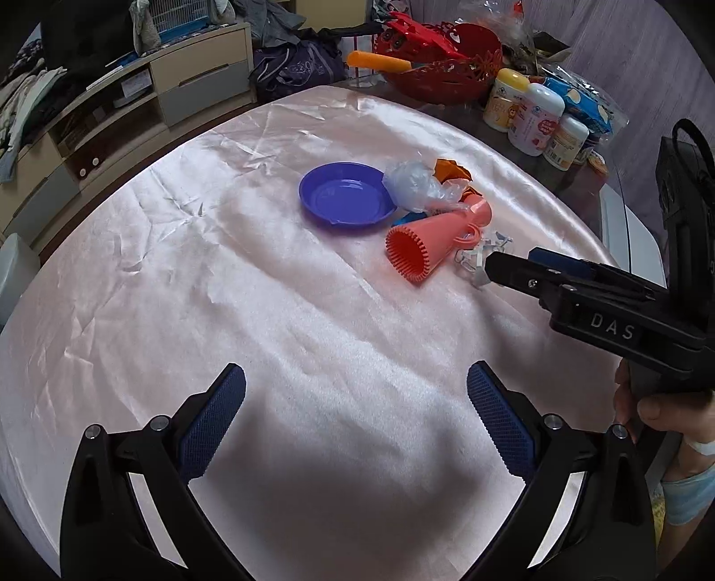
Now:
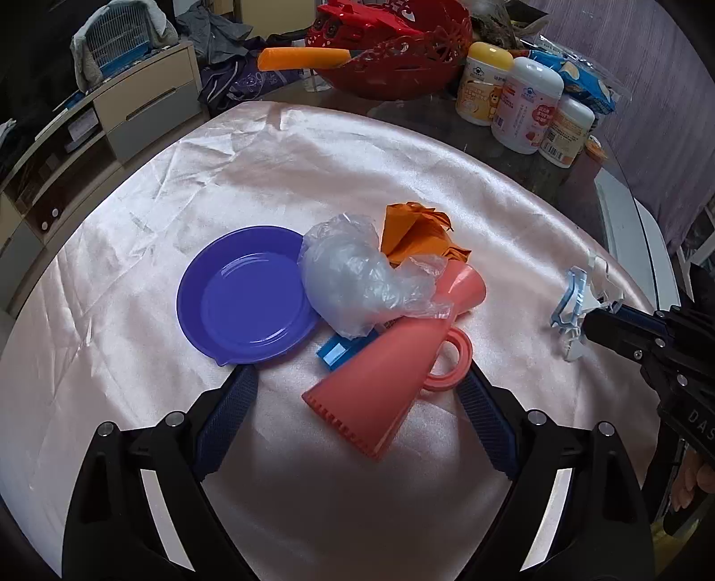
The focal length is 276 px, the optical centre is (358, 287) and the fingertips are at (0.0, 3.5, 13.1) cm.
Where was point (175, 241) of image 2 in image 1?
[285, 162]
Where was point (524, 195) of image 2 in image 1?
[520, 172]
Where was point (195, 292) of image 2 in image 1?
[311, 188]
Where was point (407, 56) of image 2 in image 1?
[452, 74]
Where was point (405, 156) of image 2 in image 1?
[445, 140]
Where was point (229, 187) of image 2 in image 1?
[325, 138]
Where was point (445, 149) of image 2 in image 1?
[470, 139]
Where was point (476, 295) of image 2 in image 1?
[485, 216]
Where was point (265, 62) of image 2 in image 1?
[353, 60]
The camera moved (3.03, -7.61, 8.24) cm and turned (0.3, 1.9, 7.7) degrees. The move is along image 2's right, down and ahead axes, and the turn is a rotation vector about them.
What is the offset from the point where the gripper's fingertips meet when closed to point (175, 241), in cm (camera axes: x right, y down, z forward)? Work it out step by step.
In image 1: (285, 162)
Lens distortion: too large to triangulate
Depth ≈ 15.3 cm
Right of the camera ≈ -12.3 cm
Down from the camera ≈ -3.1 cm
From the fingertips = (right, down, depth) - fingertips = (-12.3, -3.1, 15.3) - (0.0, 3.5, 13.1) = (-12.3, -6.6, 2.2) cm
Between the fingers? no
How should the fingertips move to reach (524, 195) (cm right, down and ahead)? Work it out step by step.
In image 1: (520, 172)
Lens distortion: too large to triangulate
Depth ≈ 15.8 cm
Right of the camera ≈ 11.5 cm
Down from the camera ≈ -6.4 cm
From the fingertips = (right, down, depth) - fingertips = (11.5, -6.4, 15.8) - (0.0, 3.5, 13.1) = (11.5, -9.9, 2.7) cm
Between the fingers? no
